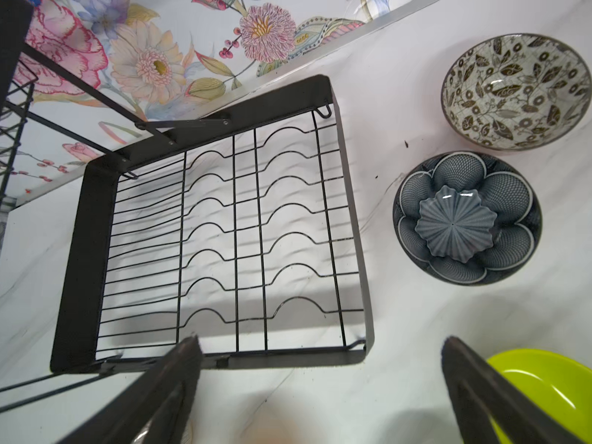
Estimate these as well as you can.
1. Along the approach axis only, how far from the fingertips to the yellow bowl at 562,386? Tell me briefly.
I'd say 0.058 meters.
2. After going 0.3 meters forward, am I still short of the dark blue floral bowl at 466,205? True or false?
false
3. L/R offset to the yellow bowl at 562,386 from the tips? Tell me briefly.
About 0.202 meters to the right.
4. Is the gripper more to the left than the dark blue floral bowl at 466,205 is? True or false?
true
